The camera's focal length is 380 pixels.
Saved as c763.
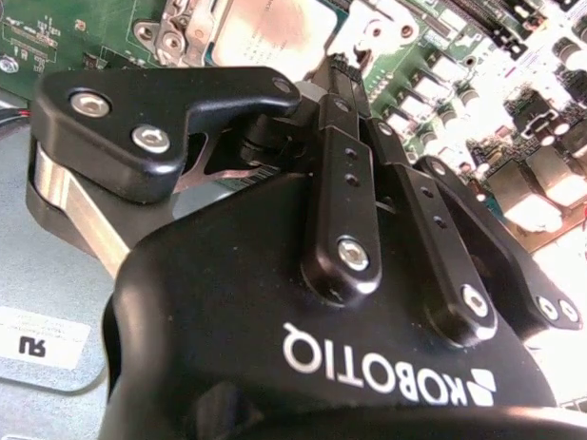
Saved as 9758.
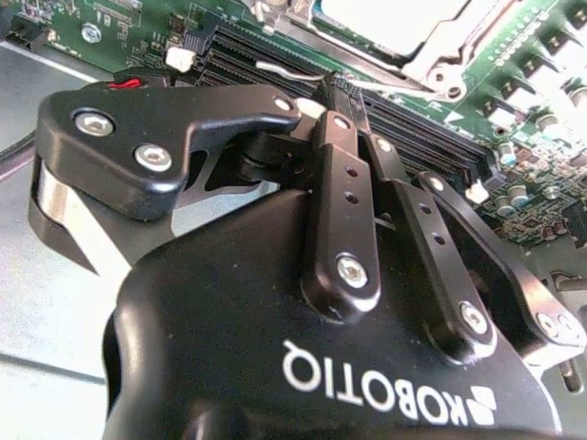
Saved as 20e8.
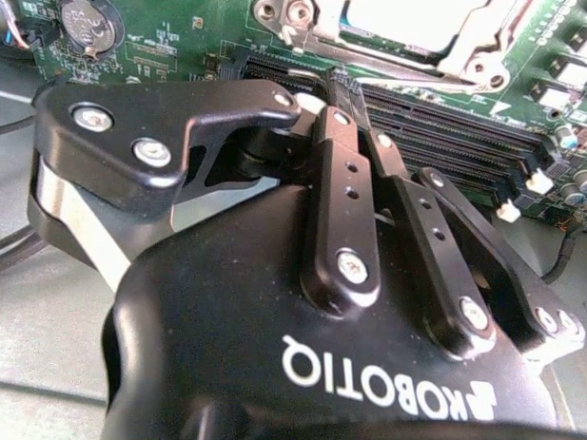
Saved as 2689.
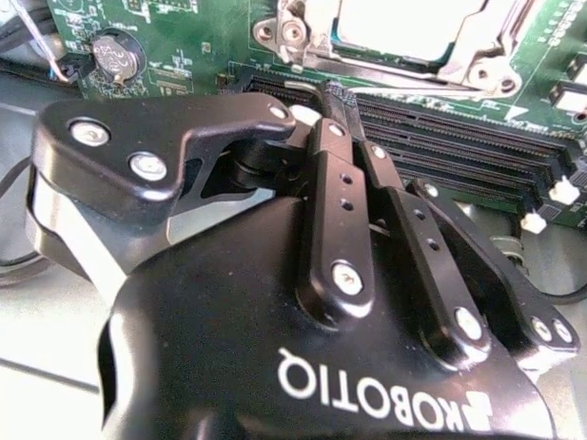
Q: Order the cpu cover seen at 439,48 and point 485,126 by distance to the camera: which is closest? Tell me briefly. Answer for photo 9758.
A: That would be the cpu cover seen at 439,48.
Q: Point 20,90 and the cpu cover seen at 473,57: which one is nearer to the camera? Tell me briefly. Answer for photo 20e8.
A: The cpu cover seen at 473,57 is in front.
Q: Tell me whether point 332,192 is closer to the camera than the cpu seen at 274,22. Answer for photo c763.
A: Yep.
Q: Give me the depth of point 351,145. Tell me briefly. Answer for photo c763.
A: That's 9.4 centimeters.
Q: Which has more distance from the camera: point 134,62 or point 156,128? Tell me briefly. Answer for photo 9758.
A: Point 134,62 is the more distant one.
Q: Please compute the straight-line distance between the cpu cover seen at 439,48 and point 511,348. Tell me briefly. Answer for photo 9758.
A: The distance is about 10.9 centimeters.
